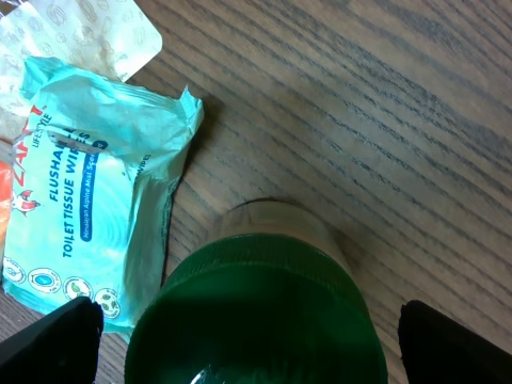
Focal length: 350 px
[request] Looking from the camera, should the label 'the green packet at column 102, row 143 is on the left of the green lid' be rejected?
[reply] No
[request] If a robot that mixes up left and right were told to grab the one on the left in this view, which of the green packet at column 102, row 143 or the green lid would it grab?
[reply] The green lid
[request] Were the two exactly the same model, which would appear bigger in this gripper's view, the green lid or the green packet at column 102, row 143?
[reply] The green lid
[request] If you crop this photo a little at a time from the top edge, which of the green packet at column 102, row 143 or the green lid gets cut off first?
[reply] The green packet
